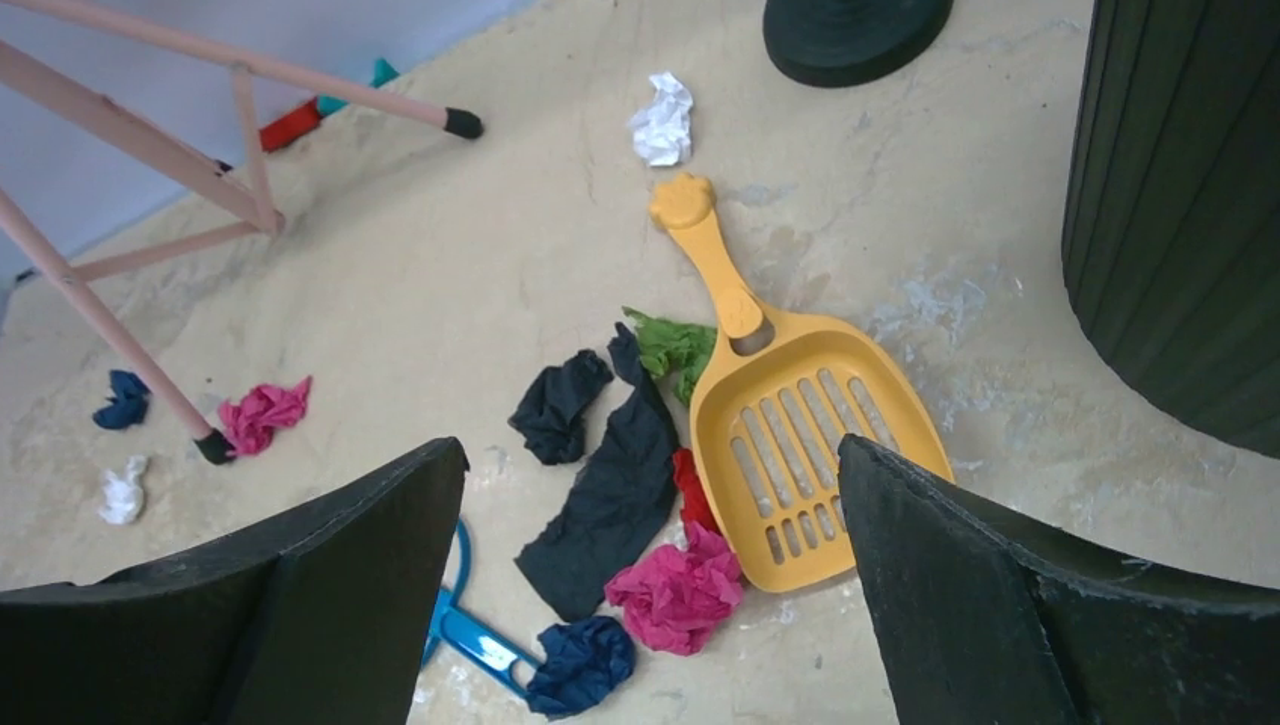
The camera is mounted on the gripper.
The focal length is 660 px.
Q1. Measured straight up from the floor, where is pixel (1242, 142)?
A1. 172mm

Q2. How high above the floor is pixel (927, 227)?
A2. 0mm

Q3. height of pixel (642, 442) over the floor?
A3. 18mm

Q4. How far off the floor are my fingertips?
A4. 188mm

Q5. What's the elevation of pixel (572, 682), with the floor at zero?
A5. 17mm

